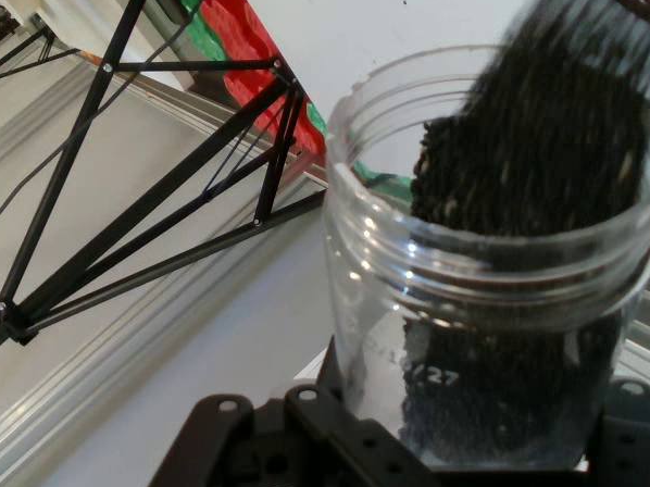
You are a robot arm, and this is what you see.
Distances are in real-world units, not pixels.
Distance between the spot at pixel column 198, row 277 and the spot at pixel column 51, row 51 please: Around 95.1 inches.
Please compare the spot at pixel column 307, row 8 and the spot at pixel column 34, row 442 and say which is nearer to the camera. The spot at pixel column 307, row 8.
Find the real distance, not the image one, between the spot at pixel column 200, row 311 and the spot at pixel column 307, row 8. Around 22.8 inches.
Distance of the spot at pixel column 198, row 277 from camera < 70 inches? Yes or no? Yes.
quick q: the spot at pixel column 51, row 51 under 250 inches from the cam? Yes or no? Yes.
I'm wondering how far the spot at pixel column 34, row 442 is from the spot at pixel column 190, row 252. Around 17.7 inches.
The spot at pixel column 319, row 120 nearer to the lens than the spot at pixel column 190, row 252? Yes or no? No.
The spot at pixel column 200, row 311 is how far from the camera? Around 39.3 inches.
